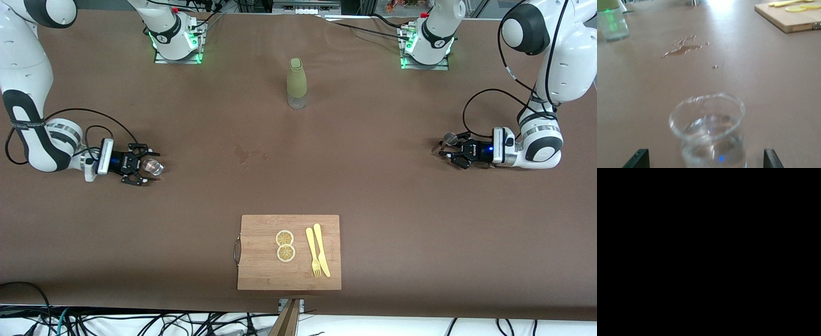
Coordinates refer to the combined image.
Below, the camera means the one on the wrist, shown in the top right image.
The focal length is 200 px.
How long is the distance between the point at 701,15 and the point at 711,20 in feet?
0.382

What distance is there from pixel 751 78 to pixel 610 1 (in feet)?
1.572

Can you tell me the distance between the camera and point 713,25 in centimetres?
58.3

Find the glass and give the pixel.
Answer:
[710,148]

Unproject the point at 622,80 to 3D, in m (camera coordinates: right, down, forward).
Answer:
(-0.142, -0.006, 0.332)

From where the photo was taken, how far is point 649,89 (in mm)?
287

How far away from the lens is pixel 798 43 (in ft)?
1.177

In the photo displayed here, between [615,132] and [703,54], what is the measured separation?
0.713 ft

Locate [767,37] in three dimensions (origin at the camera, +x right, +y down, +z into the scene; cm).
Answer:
(12.6, -10.0, 41.6)

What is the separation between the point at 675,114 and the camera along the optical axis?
0.721ft

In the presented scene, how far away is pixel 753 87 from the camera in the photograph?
0.822 ft

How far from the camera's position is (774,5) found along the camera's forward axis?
2.030ft

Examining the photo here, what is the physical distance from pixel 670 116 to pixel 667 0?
54.67 inches

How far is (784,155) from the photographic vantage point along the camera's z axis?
0.155 m

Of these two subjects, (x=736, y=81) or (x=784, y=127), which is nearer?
(x=784, y=127)

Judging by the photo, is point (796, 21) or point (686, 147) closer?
point (686, 147)

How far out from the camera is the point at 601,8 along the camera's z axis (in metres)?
0.543

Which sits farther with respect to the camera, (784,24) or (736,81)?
(784,24)
